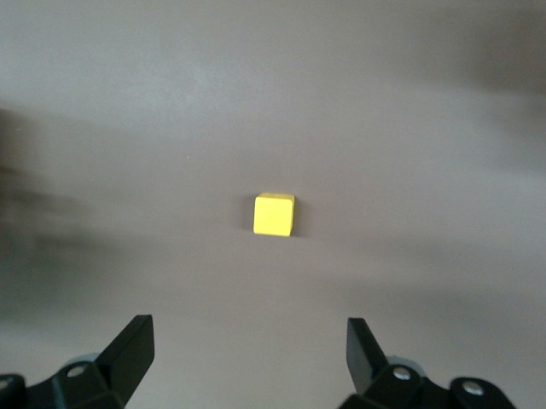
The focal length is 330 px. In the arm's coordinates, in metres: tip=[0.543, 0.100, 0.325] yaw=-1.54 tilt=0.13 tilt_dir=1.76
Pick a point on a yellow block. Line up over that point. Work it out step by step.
Yellow block: pixel (274, 208)
Where the gripper would land: (290, 223)
Gap right in the image ~ -0.021 m
Gap up in the image ~ 0.020 m
Image right, in the arm's axes = (cos(yaw), sin(yaw)) = (cos(-1.54), sin(-1.54)) = (0.031, -1.000)
Image up, in the arm's axes = (-sin(yaw), cos(yaw)) = (1.000, 0.031)
Move = gap right * image right + gap up * image up = -0.021 * (0.031, -1.000) + 0.020 * (1.000, 0.031) = (0.019, 0.022) m
Goal = tip + move = (0.543, 0.100) + (0.019, 0.022) = (0.562, 0.122) m
Length of the move = sqrt(0.019**2 + 0.022**2) = 0.029 m
Lined up already (within 0.02 m)? 0.029 >= 0.02, so no
